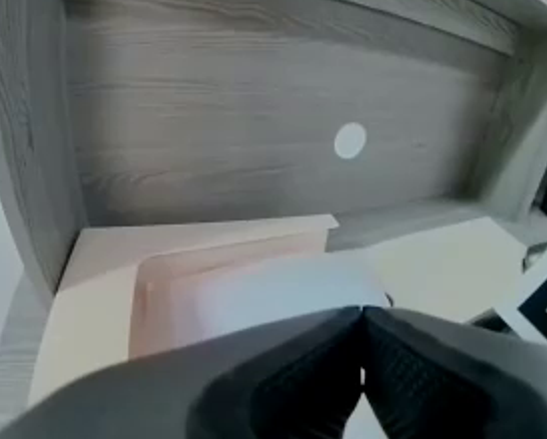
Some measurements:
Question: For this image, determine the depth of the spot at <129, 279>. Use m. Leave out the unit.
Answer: 0.219

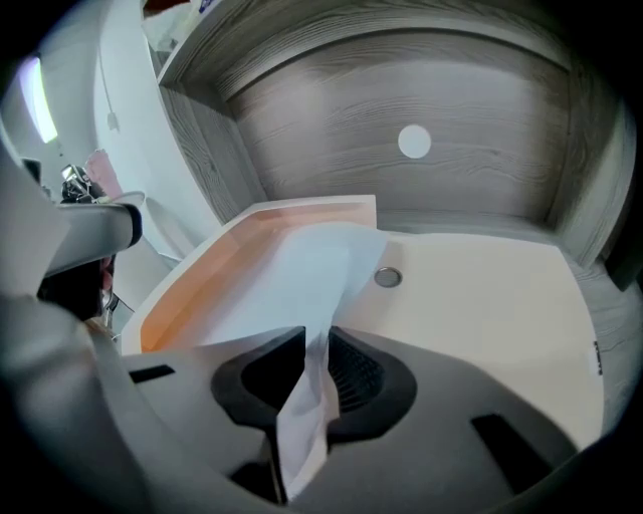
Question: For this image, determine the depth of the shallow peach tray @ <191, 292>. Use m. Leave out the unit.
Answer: 0.156

